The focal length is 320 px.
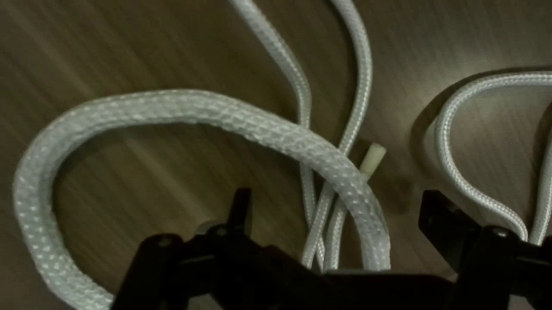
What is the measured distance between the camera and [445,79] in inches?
5.61

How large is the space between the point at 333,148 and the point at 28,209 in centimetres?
13.9

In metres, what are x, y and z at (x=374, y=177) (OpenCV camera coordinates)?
(0.049, 0.010, 0.158)

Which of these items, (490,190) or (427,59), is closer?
(427,59)

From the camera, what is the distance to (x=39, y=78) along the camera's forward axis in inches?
5.02

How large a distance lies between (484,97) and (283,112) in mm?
94

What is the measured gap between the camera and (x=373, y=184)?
0.159 meters

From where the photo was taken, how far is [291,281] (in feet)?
0.273

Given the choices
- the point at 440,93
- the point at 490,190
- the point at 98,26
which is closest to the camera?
the point at 98,26

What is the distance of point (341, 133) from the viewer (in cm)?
14.8

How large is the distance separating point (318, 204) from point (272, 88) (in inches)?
2.41

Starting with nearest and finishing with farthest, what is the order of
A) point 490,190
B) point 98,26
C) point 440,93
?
1. point 98,26
2. point 440,93
3. point 490,190

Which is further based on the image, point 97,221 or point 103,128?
point 97,221

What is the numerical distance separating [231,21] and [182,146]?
0.190 feet

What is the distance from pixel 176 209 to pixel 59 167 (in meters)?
0.054

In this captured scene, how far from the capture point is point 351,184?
5.56 inches

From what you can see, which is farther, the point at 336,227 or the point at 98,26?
the point at 336,227

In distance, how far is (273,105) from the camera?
141 mm

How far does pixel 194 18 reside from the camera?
0.125m

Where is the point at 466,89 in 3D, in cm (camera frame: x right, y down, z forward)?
(8.5, -3.0, 14.2)

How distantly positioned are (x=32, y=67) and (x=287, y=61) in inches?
4.01

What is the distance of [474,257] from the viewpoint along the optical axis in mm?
93

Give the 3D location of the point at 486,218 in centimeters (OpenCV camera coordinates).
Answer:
(11.4, 3.4, 17.2)
